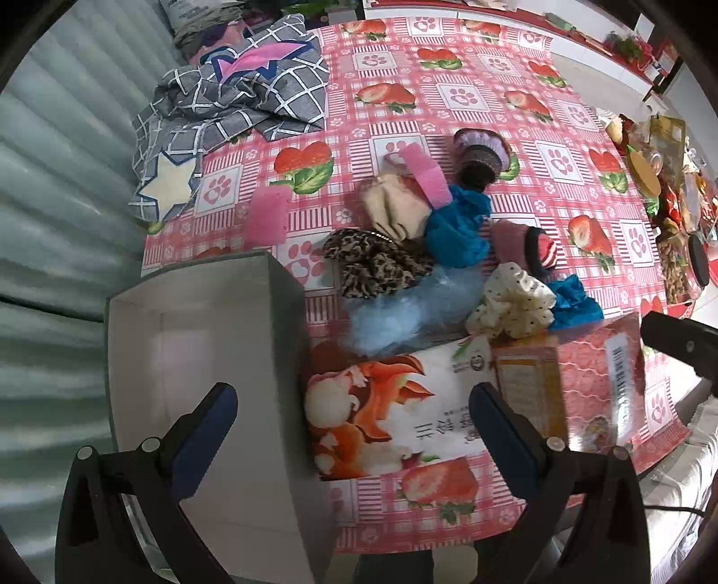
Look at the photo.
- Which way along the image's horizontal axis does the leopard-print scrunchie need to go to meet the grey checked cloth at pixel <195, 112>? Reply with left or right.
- left
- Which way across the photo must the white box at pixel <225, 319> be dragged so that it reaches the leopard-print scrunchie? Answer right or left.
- right
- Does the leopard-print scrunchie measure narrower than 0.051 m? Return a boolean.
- false
